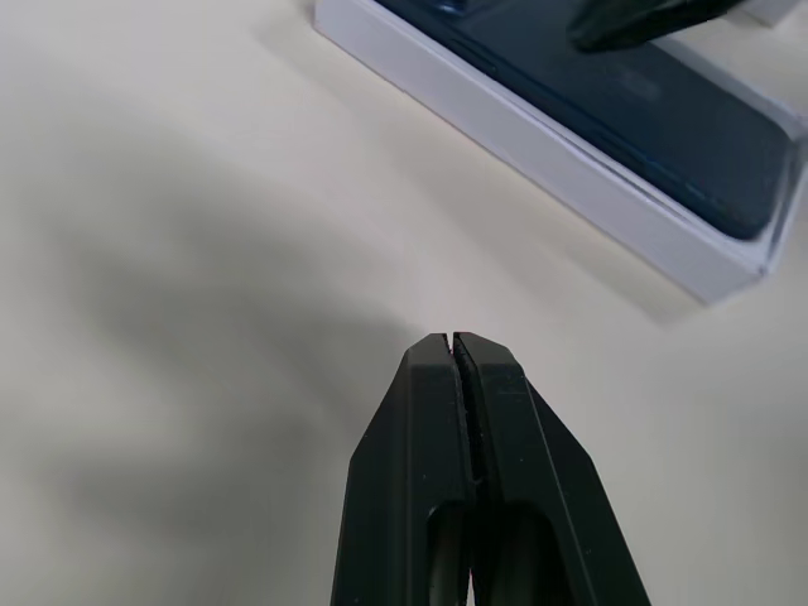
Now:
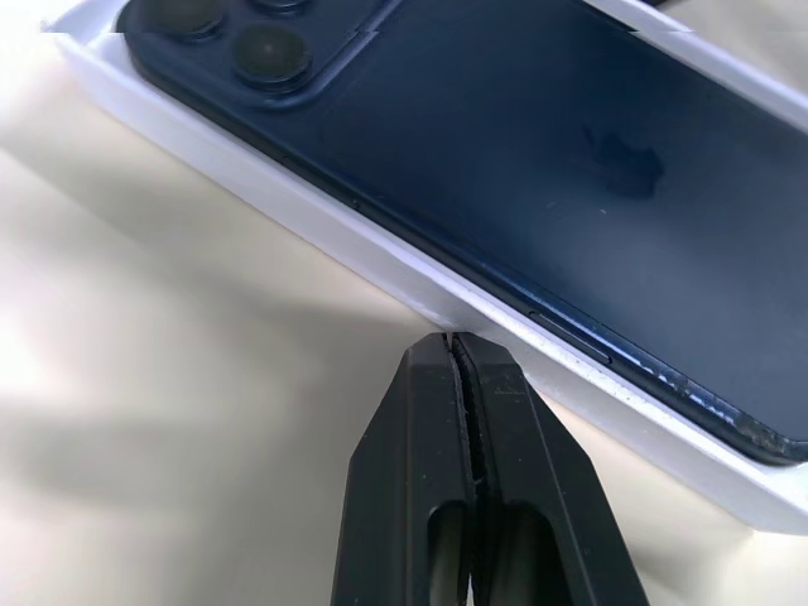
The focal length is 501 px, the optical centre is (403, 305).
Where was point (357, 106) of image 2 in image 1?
[506, 25]
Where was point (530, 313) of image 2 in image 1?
[590, 137]
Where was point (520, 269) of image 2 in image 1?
[587, 115]
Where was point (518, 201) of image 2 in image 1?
[588, 87]
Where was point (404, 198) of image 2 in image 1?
[528, 70]
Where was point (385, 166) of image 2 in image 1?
[519, 54]
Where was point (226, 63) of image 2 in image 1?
out of view
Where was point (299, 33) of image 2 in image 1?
out of view
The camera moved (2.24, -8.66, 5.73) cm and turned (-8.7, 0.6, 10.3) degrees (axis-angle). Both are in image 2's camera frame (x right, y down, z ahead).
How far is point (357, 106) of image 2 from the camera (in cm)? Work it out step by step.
In image 1: (506, 25)
Lens distortion: small
Corrected for the turn = (506, 25) rotated by (8.7, -0.6, -10.3) degrees = (447, -100)
Disparity in y = -100 − 106 = -206 px
Pixels from centre = -100 − 305 = -405 px
Depth = (focal length × move down − pixels from centre × move ahead) ÷ disparity = (501 × (-8.66) − (-405) × 5.73) ÷ (-206) = (-4338.66 − (-2320.65)) ÷ (-206) = -2018.01 ÷ (-206) = 9.8 cm
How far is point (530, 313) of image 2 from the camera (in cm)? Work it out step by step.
In image 1: (590, 137)
Lens distortion: small
Corrected for the turn = (590, 137) rotated by (8.7, -0.6, -10.3) degrees = (555, 15)
Disparity in y = 15 − 313 = -298 px
Pixels from centre = 15 − 305 = -290 px
Depth = (focal length × move down − pixels from centre × move ahead) ÷ disparity = (501 × (-8.66) − (-290) × 5.73) ÷ (-298) = (-4338.66 − (-1661.7)) ÷ (-298) = -2676.96 ÷ (-298) = 9.0 cm
